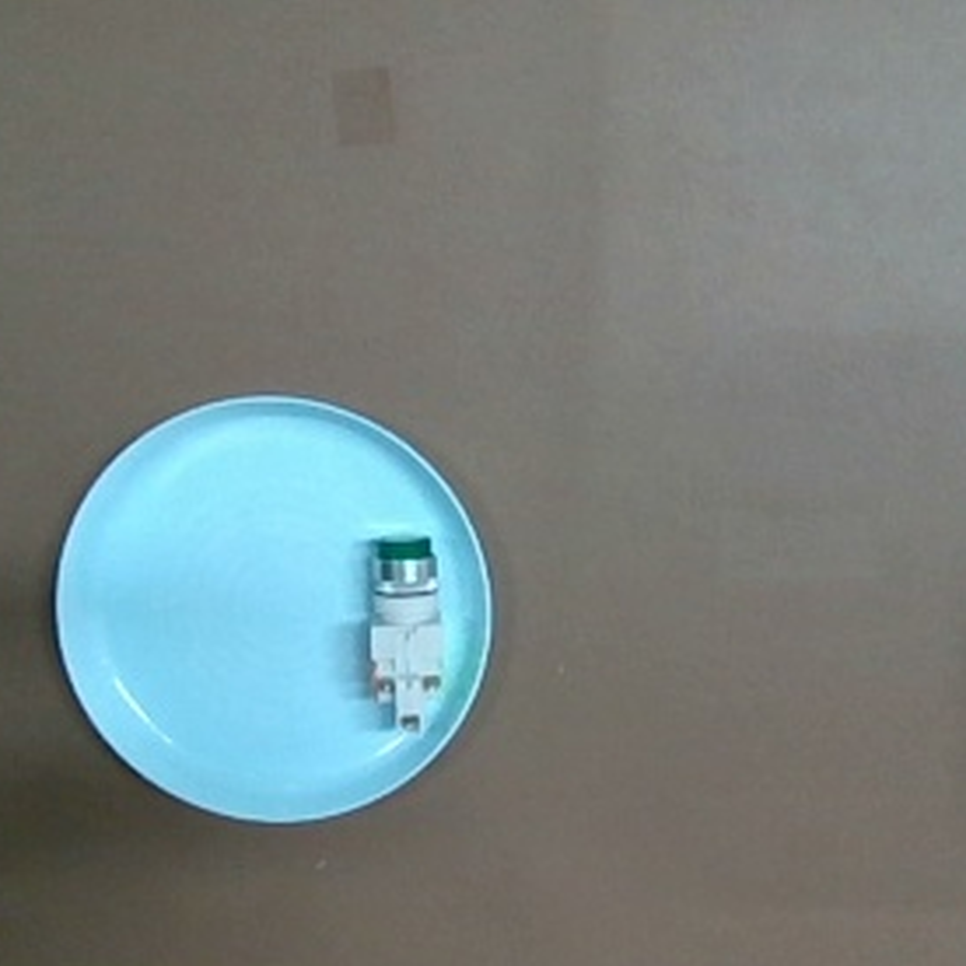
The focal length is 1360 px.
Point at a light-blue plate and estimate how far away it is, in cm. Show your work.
Position in the image: (222, 537)
Edge pixels: (57, 609), (491, 609)
Apparent size = 491 − 57 = 434 px
True size ≈ 18.7 cm
Distance = focal length × true size ÷ apparent size = 1360 × 18.7 ÷ 434 = 58.6 cm
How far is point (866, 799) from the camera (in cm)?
61.5
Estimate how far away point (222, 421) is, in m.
0.576
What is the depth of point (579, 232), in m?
0.573
